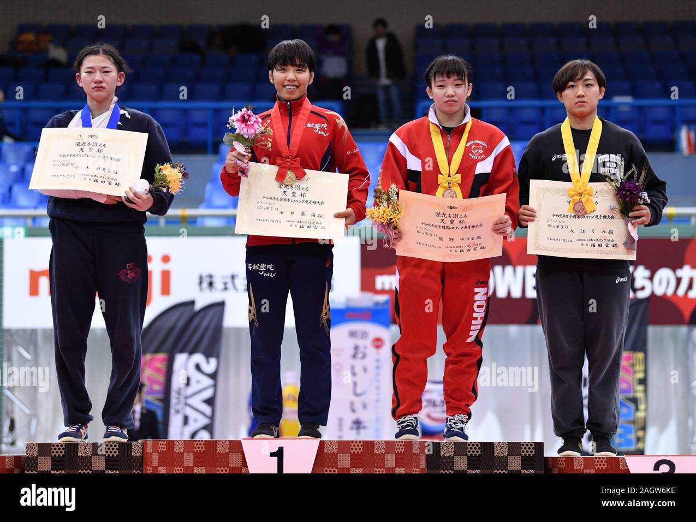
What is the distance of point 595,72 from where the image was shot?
12.9 feet

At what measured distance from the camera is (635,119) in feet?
36.3

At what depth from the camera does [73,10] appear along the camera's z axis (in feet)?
47.1

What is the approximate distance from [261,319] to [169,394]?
3.19 meters

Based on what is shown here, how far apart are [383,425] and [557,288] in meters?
2.74

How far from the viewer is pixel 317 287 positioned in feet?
12.6

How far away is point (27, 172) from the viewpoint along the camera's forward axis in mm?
9327

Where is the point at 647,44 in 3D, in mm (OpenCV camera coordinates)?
(4738, -3429, 13275)

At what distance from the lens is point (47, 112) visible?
11577 mm

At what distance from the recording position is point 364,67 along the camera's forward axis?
46.5 feet

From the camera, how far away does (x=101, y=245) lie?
3787 millimetres

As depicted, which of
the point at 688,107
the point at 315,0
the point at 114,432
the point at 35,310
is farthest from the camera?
the point at 315,0

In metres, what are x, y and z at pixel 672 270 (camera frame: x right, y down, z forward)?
(2.57, 0.08, 6.64)

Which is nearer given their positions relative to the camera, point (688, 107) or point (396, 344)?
point (396, 344)

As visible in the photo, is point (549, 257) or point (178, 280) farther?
point (178, 280)

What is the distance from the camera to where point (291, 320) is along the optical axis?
672 cm

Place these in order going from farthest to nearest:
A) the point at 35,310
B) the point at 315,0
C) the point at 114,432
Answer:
the point at 315,0
the point at 35,310
the point at 114,432

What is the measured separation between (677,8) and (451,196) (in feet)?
39.7

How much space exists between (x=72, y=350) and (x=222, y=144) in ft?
21.4

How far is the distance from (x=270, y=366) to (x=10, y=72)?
10.1 meters

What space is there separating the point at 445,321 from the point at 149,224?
3779 millimetres

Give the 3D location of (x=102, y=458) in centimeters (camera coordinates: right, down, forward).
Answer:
(-97, 78, 331)

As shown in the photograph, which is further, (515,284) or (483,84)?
(483,84)
